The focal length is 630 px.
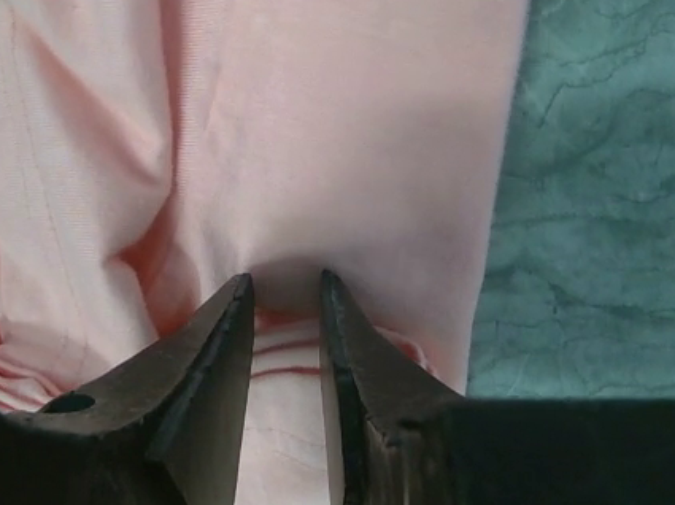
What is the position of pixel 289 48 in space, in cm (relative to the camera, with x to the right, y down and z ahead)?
(-1.0, -4.1, 12.3)

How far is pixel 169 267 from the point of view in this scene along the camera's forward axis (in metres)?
0.153

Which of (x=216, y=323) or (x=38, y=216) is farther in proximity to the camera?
(x=38, y=216)

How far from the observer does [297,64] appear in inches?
4.88

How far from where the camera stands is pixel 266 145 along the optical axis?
0.132 m

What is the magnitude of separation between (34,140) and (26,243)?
0.028 metres

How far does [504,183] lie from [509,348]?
0.041 m

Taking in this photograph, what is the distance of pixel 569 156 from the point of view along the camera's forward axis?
12.8 centimetres

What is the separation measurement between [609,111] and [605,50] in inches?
0.48

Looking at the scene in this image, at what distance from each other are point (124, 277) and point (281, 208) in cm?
4.3

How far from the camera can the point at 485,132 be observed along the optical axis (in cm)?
12.6

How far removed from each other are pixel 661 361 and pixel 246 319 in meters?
0.094

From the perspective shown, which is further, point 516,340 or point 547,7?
point 516,340

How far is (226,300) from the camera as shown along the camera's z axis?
126 mm

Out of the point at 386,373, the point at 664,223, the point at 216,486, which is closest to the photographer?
the point at 386,373

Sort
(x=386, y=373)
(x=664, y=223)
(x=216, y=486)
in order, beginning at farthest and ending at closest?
1. (x=664, y=223)
2. (x=216, y=486)
3. (x=386, y=373)

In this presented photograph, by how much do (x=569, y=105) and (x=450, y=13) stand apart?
30 millimetres

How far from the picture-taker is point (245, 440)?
0.169 m

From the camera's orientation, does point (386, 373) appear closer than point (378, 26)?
Yes

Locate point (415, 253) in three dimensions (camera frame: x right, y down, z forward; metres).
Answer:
(0.017, 0.000, 0.139)

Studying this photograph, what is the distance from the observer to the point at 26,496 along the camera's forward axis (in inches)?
1.78

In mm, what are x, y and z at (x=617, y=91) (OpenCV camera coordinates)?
(54, -31, 121)

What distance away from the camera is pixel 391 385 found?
0.085m
